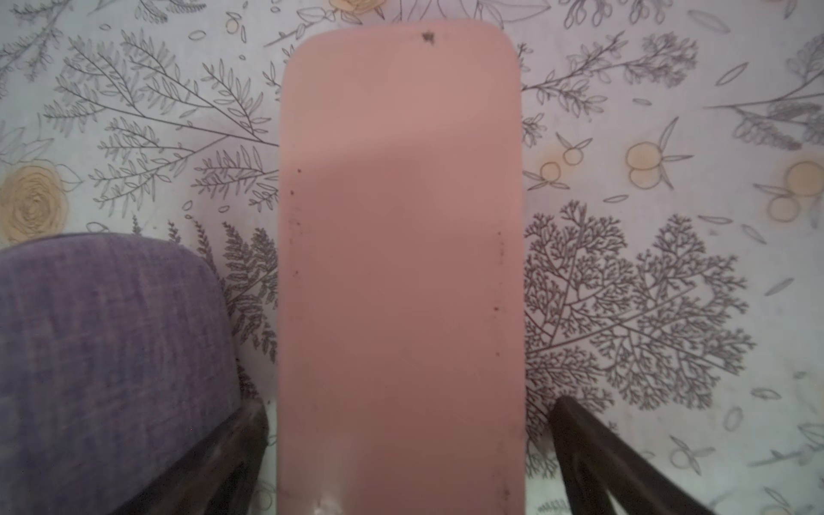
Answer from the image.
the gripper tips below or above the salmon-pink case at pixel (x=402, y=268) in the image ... below
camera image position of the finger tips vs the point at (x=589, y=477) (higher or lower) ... higher
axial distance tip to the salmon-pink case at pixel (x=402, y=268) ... 7 mm
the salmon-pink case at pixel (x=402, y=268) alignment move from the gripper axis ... 2 mm left and 49 mm up
